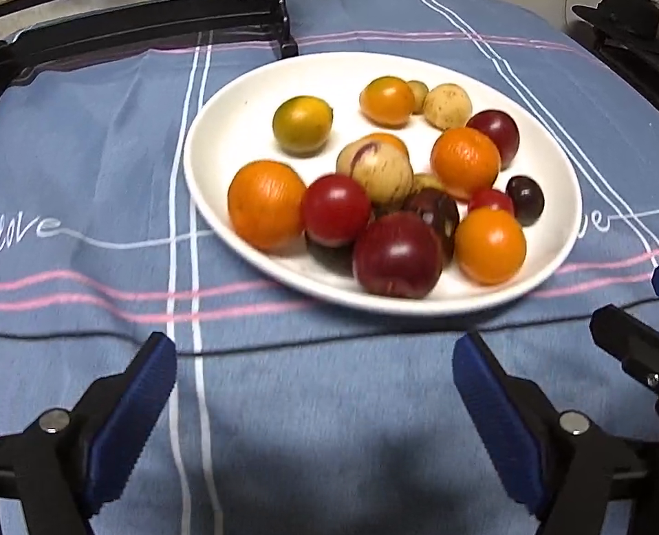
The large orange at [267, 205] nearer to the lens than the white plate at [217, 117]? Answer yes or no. Yes.
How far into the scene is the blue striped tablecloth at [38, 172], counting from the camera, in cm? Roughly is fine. 26 centimeters.
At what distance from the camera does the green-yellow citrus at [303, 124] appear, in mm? 256 millimeters.
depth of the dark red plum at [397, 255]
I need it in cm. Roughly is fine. 17 centimeters.
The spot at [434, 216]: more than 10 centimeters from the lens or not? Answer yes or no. Yes.
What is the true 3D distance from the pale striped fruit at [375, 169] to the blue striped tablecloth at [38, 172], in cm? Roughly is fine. 25 centimeters.
